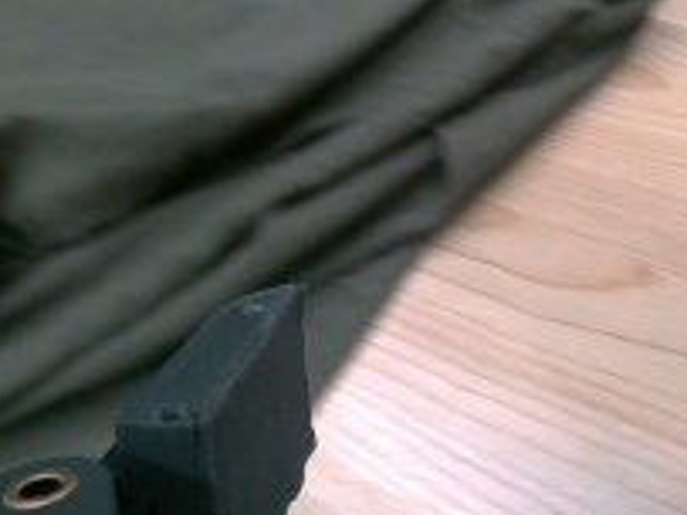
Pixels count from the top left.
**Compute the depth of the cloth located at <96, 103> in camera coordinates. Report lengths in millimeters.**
166 millimeters

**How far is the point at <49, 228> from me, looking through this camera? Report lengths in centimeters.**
16.5 centimeters

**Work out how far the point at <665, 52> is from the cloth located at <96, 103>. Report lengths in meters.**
0.141 meters

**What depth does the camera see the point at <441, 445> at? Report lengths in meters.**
0.137 meters

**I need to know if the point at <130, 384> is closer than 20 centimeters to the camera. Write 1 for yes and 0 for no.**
1

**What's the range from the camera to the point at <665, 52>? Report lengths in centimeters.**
19.0 centimeters

